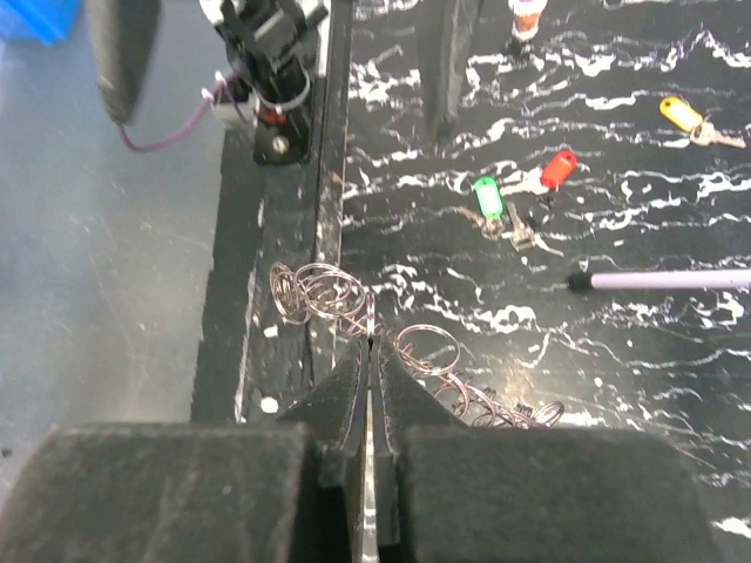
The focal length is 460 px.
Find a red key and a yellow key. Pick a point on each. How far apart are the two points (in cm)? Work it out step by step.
Red key: pixel (561, 164), depth ≈ 49.3 cm
Yellow key: pixel (674, 108), depth ≈ 49.4 cm
Offset across the image ≈ 13.9 cm
Depth offset = 49.4 - 49.3 = 0.1 cm
Distance = √(offset across the image² + depth offset²) = √(13.9² + 0.1²) = 13.9 cm
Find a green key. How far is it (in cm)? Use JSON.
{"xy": [486, 188], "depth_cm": 50.0}
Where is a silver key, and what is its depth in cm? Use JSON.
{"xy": [705, 135], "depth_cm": 48.2}
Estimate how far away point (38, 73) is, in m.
0.66
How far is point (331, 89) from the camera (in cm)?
57.3
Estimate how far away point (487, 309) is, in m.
0.47
